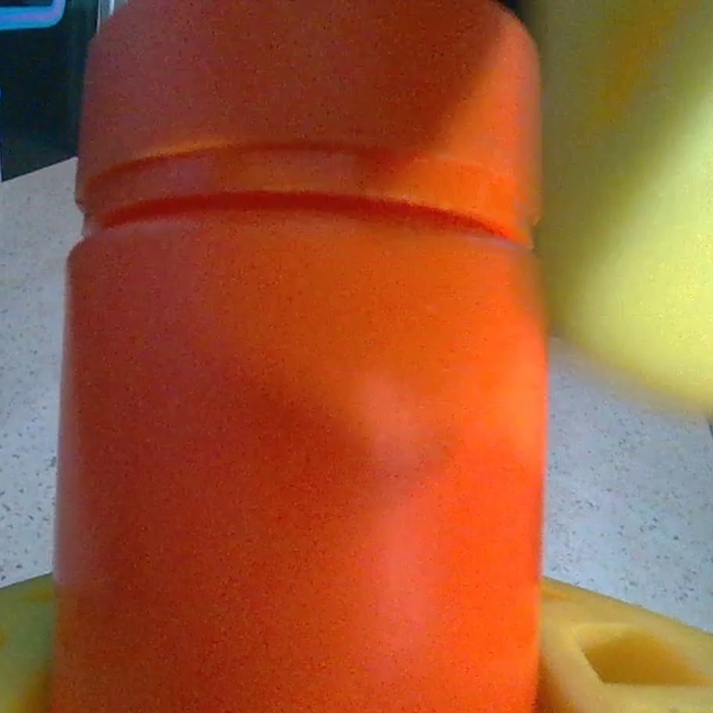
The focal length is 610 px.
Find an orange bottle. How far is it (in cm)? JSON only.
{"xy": [304, 366], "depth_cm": 4.8}
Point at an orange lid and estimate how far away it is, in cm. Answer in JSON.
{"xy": [377, 100], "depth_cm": 4.8}
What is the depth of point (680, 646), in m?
0.06
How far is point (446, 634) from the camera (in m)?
0.05
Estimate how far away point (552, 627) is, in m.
0.07
